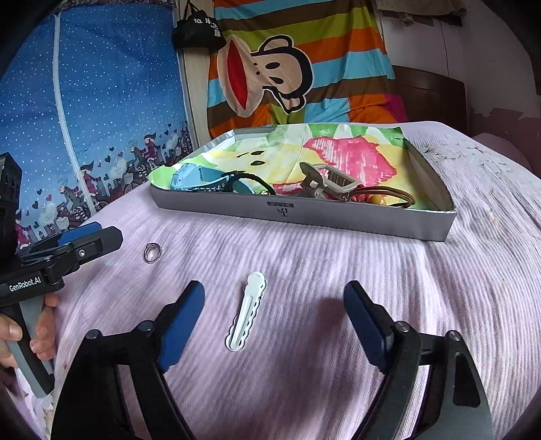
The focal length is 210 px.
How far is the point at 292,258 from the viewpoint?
0.154 meters

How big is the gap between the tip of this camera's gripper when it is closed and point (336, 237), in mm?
68

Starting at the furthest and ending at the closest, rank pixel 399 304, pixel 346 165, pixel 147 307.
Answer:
pixel 346 165, pixel 147 307, pixel 399 304

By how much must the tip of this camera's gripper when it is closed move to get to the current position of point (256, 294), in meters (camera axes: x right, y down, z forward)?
(-0.012, 0.009, 0.007)

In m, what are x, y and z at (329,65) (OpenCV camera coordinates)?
(0.385, -1.081, 1.028)

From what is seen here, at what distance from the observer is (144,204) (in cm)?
23.8

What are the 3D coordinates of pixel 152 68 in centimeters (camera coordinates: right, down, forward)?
(-60.6, -80.7, 68.5)

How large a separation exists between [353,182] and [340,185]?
1.4 centimetres

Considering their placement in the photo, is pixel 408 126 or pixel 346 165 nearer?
pixel 346 165

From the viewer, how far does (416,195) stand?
0.201 metres

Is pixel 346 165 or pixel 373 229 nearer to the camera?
pixel 373 229

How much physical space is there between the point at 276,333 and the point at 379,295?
69mm

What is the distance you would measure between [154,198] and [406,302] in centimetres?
28.7

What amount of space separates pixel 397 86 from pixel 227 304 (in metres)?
1.617

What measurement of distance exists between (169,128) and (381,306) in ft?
3.836

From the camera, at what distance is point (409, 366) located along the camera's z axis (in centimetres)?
4.5

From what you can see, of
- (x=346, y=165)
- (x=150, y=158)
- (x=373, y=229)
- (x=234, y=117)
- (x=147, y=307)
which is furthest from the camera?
(x=234, y=117)

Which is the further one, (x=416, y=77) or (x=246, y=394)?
(x=416, y=77)

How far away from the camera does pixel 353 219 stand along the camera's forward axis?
6.33 inches

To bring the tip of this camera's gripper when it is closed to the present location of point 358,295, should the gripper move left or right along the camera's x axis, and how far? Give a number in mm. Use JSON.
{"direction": "right", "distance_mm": 41}

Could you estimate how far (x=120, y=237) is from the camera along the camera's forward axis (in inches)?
5.15

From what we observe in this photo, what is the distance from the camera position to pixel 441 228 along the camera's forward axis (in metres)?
0.135

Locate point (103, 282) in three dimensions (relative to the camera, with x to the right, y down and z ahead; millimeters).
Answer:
(-161, 52, 146)

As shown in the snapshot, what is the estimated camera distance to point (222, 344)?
11.2 centimetres

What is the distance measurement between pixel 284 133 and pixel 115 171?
2.488 ft

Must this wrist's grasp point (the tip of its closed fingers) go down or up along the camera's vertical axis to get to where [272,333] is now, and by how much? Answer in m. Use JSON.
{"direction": "down", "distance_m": 0.027}

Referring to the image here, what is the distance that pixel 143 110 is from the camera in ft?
2.413
